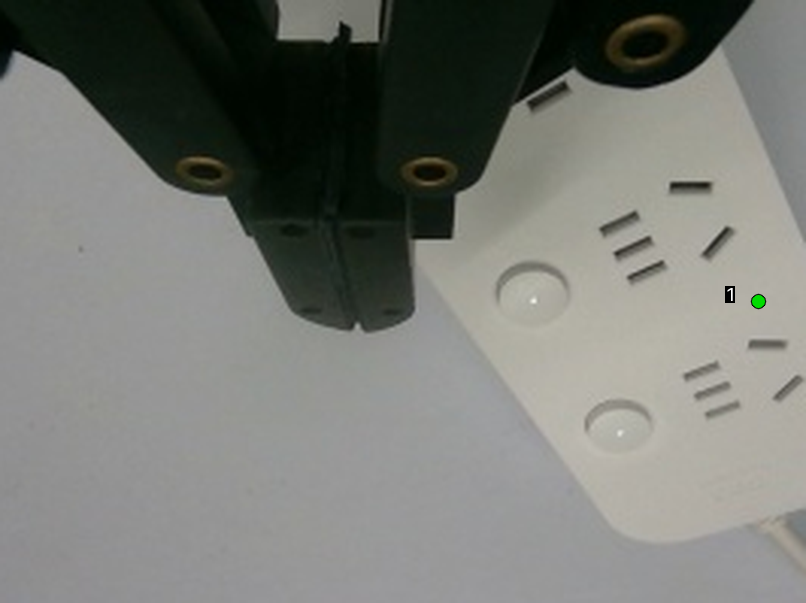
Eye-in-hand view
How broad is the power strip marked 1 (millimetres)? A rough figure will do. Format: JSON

{"answer_mm": 67}

